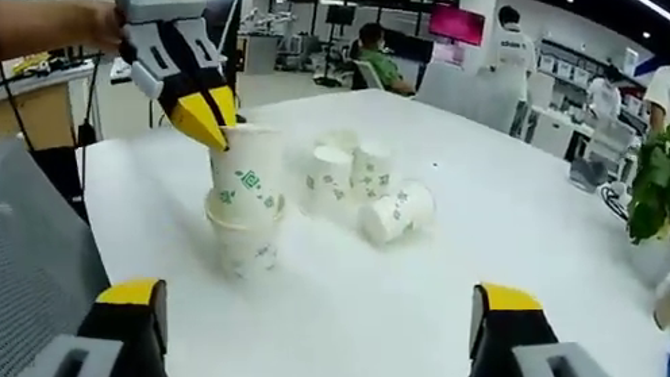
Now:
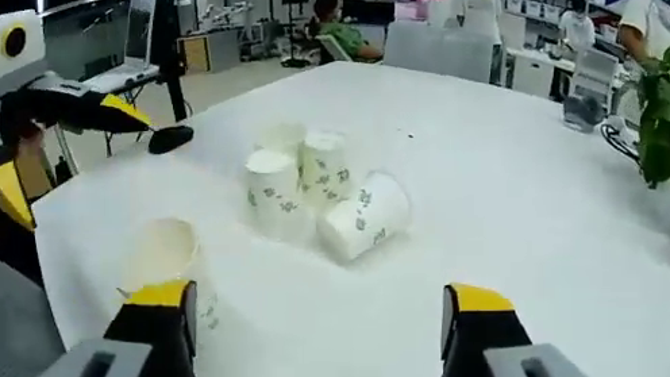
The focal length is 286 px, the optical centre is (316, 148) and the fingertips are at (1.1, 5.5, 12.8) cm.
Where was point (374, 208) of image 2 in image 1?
[408, 205]
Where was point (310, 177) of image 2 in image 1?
[356, 176]
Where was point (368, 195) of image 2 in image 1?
[405, 194]
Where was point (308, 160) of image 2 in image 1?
[360, 162]
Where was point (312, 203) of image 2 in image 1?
[355, 196]
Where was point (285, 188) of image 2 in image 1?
[340, 179]
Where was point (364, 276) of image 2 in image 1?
[393, 258]
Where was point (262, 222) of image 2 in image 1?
[315, 201]
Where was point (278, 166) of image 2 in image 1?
[341, 160]
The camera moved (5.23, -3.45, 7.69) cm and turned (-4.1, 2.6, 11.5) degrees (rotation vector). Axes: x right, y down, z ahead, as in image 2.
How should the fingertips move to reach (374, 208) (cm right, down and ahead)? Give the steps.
Match in image 1: (408, 205)
Lens distortion: small
Without the rotation = (408, 205) rotated by (4.1, -2.6, -11.5) degrees = (400, 166)
Shift in y = 166 - 208 = -42 px
Pixels from centre = 166 - 148 = 18 px
Depth = (focal length · move down - pixels from centre · move ahead) / shift = (286 · (-3.45) - 18 · 7.69) / (-42) = (-986.7 - 138.42) / (-42) = -1125.12 / (-42) = 26.8 cm
Right of the camera ≈ 5.5 cm
Down from the camera ≈ 5.8 cm
Offset = (right, down, depth) - fingertips = (5.5, 5.8, 26.8) - (1.1, 5.5, 12.8) = (4.4, 0.3, 14.0) cm
Between the fingers? no
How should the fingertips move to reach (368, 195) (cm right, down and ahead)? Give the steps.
Match in image 1: (405, 194)
Lens distortion: small
Without the rotation = (405, 194) rotated by (4.1, -2.6, -11.5) degrees = (396, 156)
Shift in y = 156 - 195 = -39 px
Pixels from centre = 156 - 148 = 8 px
Depth = (focal length · move down - pixels from centre · move ahead) / shift = (286 · (-3.45) - 8 · 7.69) / (-39) = (-986.7 - 61.52) / (-39) = -1048.22 / (-39) = 26.9 cm
Right of the camera = (x - centre x) · depth / focal length = (368 - 316) · 26.9 / 286 = 4.9 cm
Down from the camera = (y - centre y) · depth / focal length = (195 - 148) · 26.9 / 286 = 4.4 cm
Offset = (right, down, depth) - fingertips = (4.9, 4.4, 26.9) - (1.1, 5.5, 12.8) = (3.8, -1.1, 14.1) cm
Between the fingers? no
